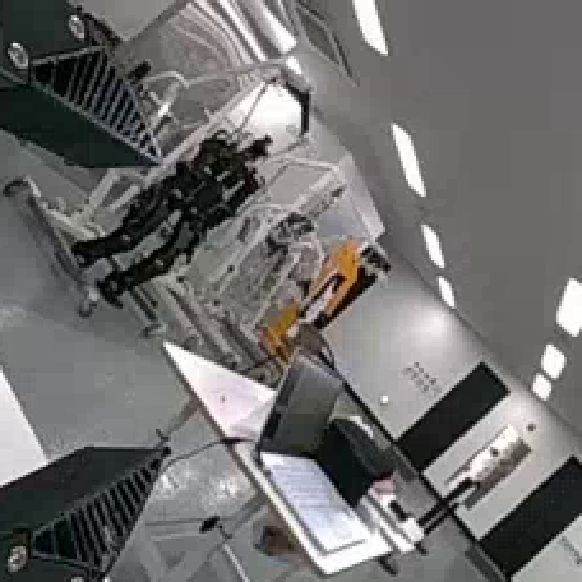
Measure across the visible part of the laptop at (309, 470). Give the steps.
True size ~ 37.8 cm
Edges: (290, 365), (325, 553)
Apparent size = sqrt((325 - 290)**2 + (553 - 365)**2) = 191 px
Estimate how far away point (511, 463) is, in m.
8.366
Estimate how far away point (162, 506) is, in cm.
219.4
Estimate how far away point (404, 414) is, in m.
8.339
